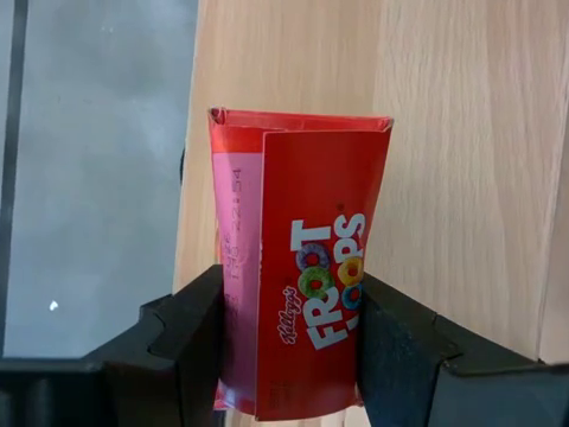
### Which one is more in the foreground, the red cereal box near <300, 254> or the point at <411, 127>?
the red cereal box near <300, 254>

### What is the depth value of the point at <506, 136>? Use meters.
The camera is 0.194 metres from the point at <506, 136>.

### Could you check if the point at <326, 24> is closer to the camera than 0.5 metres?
yep

